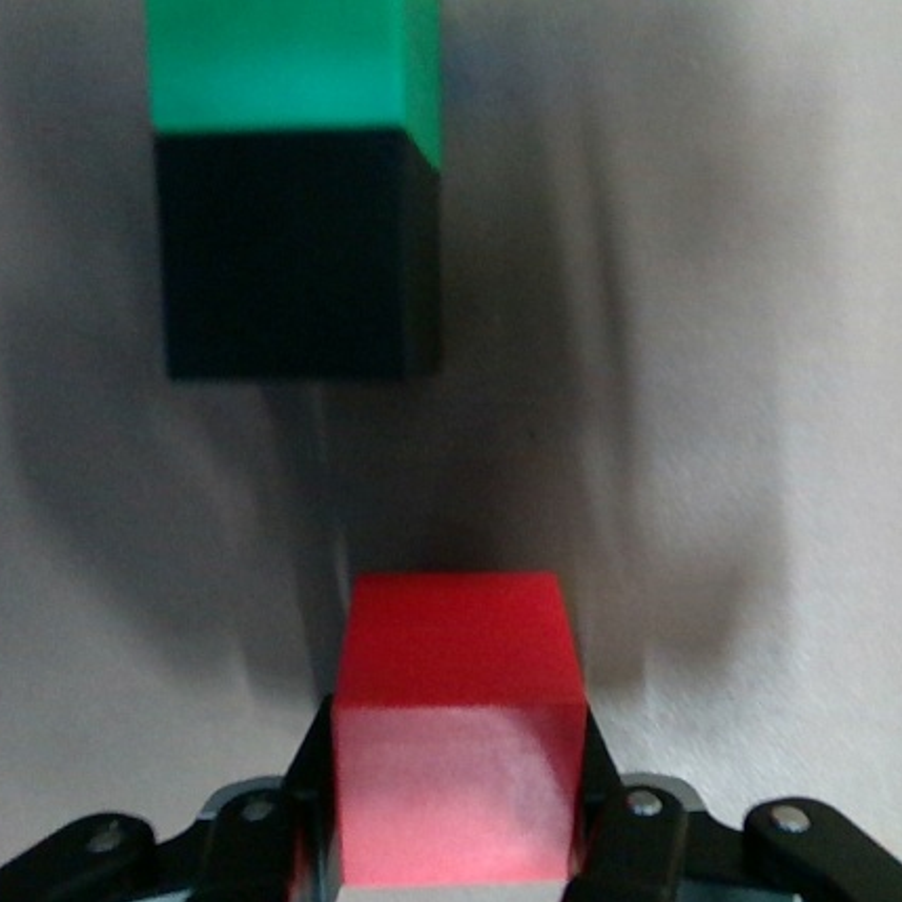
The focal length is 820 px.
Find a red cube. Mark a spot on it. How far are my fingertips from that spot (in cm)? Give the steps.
Where the fingertips would meet: at (458, 734), depth ~ 16.4 cm
Red cube: at (461, 697), depth ~ 12.4 cm
Forward = object depth - fingertip depth = 12.4 - 16.4 = -4.0 cm
Right of the fingertips ~ 0.3 cm
Down from the fingertips ~ -2.0 cm
Distance = sqrt(forward**2 + right**2 + down**2) = sqrt((-4.0)**2 + 0.3**2 + (-2.0)**2) = 4.5 cm
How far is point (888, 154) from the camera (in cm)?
14.0
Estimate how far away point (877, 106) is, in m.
0.139
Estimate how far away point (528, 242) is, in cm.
14.8
